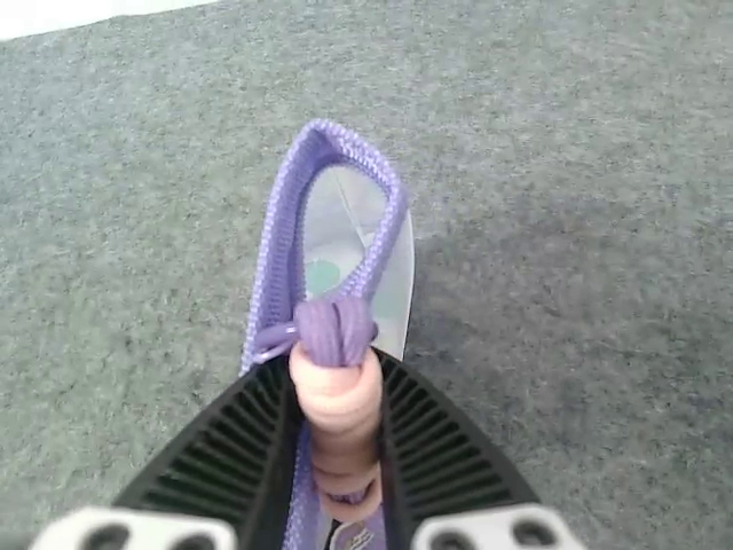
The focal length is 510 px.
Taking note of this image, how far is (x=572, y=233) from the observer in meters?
0.300

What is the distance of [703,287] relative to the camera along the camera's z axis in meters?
0.276

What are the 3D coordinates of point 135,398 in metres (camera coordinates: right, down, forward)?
(-0.150, 0.076, 0.322)

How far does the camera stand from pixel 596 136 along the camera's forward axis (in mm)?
316

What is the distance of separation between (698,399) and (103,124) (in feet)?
1.433

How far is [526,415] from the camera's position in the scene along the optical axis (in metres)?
0.273

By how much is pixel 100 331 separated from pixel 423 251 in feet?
0.719

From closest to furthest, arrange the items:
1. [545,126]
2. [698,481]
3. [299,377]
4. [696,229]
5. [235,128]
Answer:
[299,377] < [698,481] < [696,229] < [545,126] < [235,128]

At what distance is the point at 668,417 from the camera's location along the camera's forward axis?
0.852 feet

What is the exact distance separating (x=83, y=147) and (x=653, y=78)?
40.5cm

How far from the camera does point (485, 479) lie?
8.8cm

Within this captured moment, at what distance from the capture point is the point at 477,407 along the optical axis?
0.280m

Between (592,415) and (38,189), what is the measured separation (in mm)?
413

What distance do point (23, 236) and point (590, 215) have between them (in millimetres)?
393

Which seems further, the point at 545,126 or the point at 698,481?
the point at 545,126

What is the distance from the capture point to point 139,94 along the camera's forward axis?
0.404 meters

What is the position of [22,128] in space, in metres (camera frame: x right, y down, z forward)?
(-0.288, -0.119, 0.418)

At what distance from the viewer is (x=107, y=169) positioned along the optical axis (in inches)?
15.20

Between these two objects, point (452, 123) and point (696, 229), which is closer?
point (696, 229)

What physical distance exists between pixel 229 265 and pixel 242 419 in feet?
0.825

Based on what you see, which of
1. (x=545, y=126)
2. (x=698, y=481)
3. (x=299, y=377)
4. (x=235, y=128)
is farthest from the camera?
(x=235, y=128)

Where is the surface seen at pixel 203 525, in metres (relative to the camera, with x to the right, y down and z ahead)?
(-0.025, 0.036, 0.074)

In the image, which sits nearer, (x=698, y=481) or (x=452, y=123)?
(x=698, y=481)
